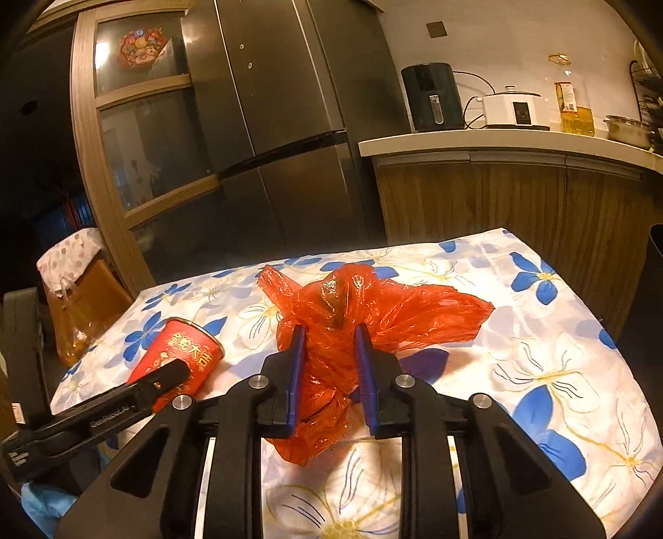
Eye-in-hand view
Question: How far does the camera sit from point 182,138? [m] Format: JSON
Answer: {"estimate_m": 0.999}

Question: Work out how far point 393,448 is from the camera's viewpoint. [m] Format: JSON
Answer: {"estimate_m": 0.121}

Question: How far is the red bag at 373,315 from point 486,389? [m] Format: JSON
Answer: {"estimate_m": 0.102}

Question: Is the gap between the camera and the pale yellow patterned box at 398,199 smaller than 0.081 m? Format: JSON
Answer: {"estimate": null}

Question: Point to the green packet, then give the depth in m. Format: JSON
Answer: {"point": null, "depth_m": null}

